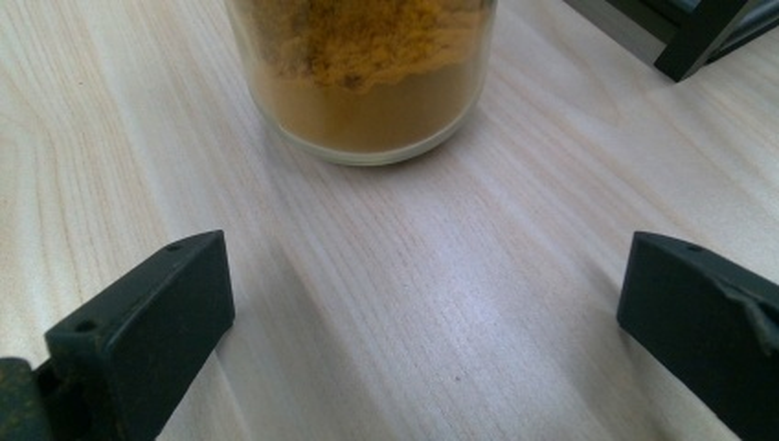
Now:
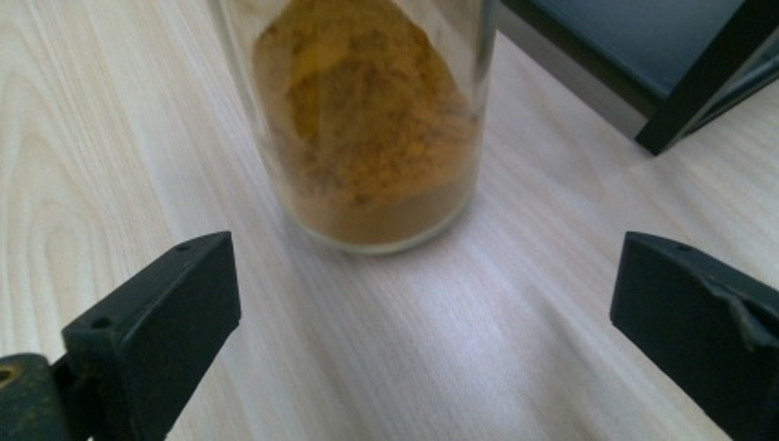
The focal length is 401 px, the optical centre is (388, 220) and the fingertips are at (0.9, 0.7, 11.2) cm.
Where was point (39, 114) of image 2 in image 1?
out of view
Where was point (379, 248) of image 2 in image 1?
[368, 159]
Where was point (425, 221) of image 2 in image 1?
[423, 121]
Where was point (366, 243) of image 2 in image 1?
[354, 150]
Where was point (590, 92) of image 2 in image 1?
[604, 18]
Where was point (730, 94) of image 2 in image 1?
[752, 22]
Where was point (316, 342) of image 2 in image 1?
[295, 264]
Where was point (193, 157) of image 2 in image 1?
[162, 70]
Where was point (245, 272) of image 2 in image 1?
[214, 188]
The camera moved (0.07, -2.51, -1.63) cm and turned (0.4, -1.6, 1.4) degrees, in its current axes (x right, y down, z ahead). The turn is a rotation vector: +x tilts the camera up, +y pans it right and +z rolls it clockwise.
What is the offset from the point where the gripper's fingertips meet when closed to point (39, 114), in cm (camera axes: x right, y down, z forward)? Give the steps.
Match in image 1: out of view, so can't triangulate
Depth by eye ≈ 17.3 cm
Right of the camera = (x - centre x) * depth / focal length = (39 - 388) * 17.3 / 401 = -15.1 cm
Down from the camera = (y - centre y) * depth / focal length = (114 - 220) * 17.3 / 401 = -4.6 cm
From the fingertips = (right, down, depth) - fingertips = (-15.1, -4.6, 17.3) - (0.9, 0.7, 11.2) = (-16.0, -5.3, 6.1) cm
Between the fingers? no
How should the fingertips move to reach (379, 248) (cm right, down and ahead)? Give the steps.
Match in image 1: (368, 159)
Lens distortion: small
With the camera's turn undone = (368, 159) rotated by (-0.4, 1.6, -1.4) degrees = (378, 162)
Shift in y = 162 - 248 = -86 px
Pixels from centre = 162 - 220 = -58 px
Depth = (focal length * move down - pixels from centre * move ahead) / shift = (401 * (-2.51) - (-58) * (-1.63)) / (-86) = (-1006.51 - 94.54) / (-86) = -1101.05 / (-86) = 12.8 cm
Right of the camera = (x - centre x) * depth / focal length = (379 - 388) * 12.8 / 401 = -0.3 cm
Down from the camera = (y - centre y) * depth / focal length = (248 - 220) * 12.8 / 401 = 0.9 cm
From the fingertips = (right, down, depth) - fingertips = (-0.3, 0.9, 12.8) - (0.9, 0.7, 11.2) = (-1.2, 0.2, 1.6) cm
Between the fingers? maybe
